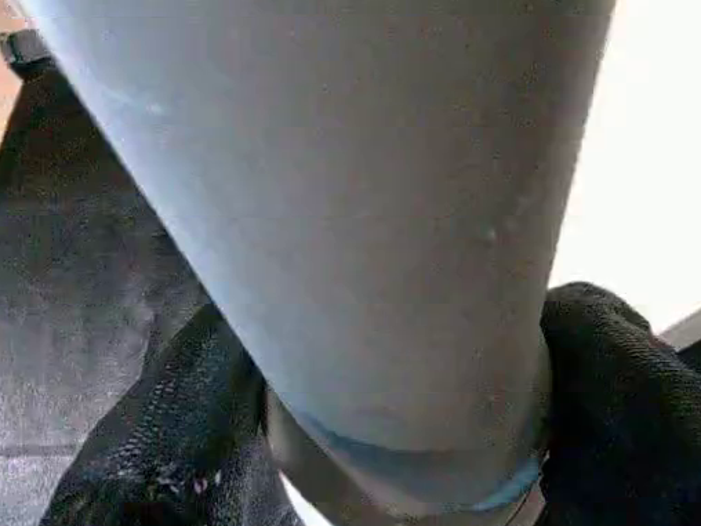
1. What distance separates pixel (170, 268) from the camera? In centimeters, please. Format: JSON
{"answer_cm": 20}
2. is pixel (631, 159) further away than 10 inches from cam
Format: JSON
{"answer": false}
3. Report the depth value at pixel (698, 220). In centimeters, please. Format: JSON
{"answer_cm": 17}
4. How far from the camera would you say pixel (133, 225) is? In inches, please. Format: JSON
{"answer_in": 8}
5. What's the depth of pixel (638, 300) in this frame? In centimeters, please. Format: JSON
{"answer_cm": 16}
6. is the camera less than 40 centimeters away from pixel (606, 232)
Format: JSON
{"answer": true}
